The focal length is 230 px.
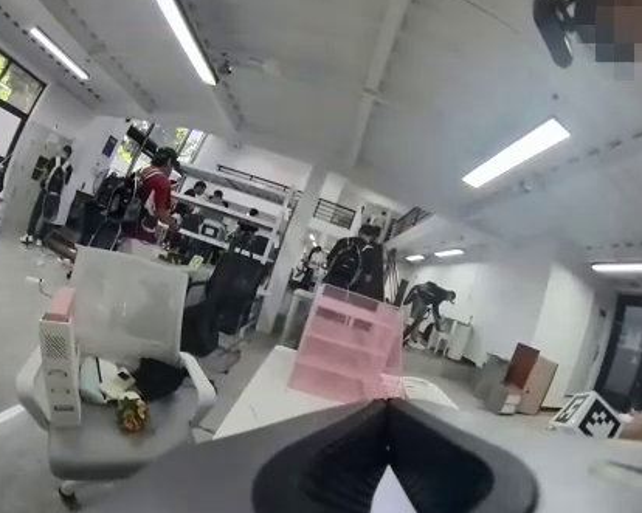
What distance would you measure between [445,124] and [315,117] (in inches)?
63.30

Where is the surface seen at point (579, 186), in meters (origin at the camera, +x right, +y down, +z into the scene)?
(2.668, -0.885, 1.537)

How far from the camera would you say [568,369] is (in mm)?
2231

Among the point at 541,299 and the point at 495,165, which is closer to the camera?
the point at 495,165

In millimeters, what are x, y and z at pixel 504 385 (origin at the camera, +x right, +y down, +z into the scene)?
(2418, 1730, 2214)

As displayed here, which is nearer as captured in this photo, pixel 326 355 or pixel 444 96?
pixel 326 355

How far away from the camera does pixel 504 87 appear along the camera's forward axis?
1272 millimetres

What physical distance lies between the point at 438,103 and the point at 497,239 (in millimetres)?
2679

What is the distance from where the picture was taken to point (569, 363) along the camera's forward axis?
7.335 ft

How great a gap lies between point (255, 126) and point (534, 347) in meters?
5.41

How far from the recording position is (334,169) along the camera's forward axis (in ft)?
11.67

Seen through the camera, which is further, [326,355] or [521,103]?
[521,103]

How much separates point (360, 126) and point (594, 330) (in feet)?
17.13

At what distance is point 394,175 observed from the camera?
3.46 meters

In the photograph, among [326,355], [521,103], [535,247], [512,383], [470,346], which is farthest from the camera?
[470,346]

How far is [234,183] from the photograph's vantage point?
325.5 cm

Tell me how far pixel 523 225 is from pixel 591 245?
1.21 meters

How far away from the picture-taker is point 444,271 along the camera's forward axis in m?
5.12

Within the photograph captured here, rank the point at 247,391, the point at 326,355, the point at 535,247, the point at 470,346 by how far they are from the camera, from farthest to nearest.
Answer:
the point at 470,346, the point at 535,247, the point at 326,355, the point at 247,391

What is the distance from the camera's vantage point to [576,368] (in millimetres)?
2237

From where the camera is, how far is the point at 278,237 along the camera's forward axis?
3.45 m

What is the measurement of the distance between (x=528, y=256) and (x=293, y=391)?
4.12 m

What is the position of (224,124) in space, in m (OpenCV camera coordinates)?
(-1.606, -2.104, 3.586)
